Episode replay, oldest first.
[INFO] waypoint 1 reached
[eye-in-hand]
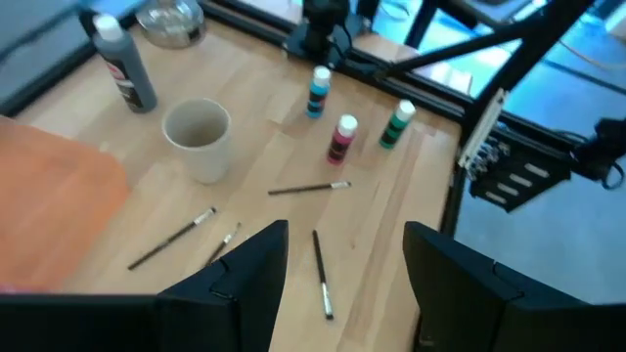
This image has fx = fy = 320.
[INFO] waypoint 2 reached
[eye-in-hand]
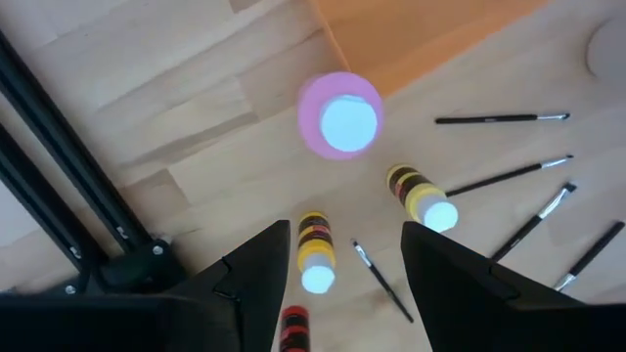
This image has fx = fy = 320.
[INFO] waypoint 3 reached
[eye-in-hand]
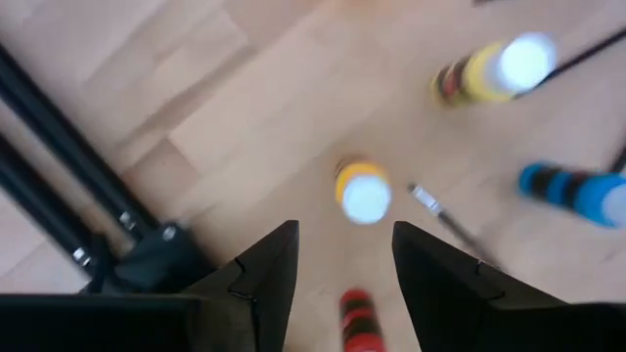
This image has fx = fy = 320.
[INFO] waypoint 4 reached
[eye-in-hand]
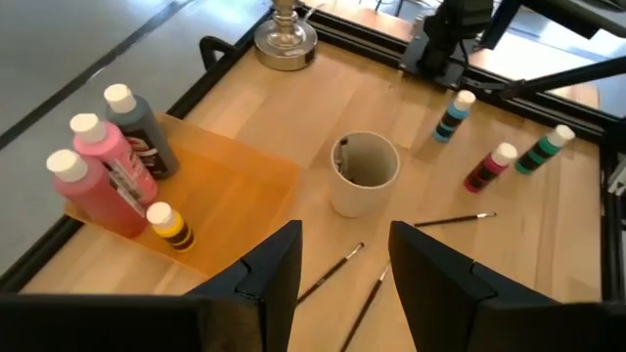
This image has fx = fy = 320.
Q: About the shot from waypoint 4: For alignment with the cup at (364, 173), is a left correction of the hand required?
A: No.
